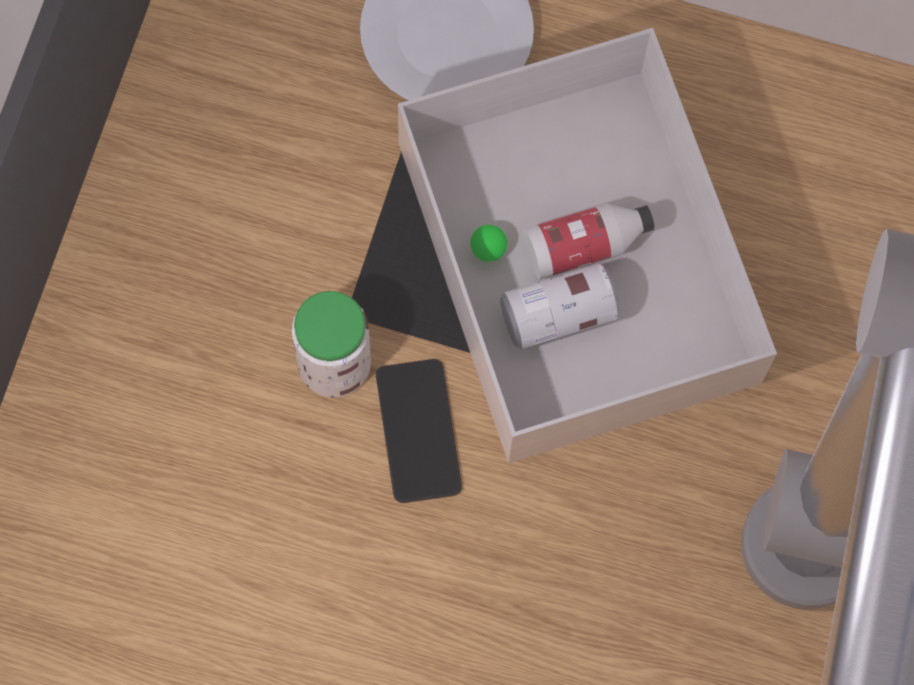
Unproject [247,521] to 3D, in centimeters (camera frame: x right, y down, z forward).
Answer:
(-23.1, 19.8, 262.2)

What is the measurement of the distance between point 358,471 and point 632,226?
412 millimetres

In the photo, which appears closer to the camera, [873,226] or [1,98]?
[873,226]

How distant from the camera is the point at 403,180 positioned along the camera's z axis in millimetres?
2738

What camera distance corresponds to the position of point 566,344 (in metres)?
2.683

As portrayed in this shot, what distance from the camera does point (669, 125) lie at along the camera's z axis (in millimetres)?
2714

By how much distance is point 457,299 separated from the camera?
2646 millimetres

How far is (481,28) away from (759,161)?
14.17 inches

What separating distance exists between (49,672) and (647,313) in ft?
2.534

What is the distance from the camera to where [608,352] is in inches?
105.57

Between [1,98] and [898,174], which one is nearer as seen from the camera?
[898,174]

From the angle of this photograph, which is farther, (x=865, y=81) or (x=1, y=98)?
(x=1, y=98)

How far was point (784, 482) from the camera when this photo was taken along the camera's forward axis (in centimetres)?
241.2

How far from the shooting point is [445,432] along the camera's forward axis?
264.7cm

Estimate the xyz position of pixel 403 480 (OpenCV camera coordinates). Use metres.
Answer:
(-0.059, 0.153, 2.630)

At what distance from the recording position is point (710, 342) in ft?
8.814

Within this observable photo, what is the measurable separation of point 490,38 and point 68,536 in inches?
29.73
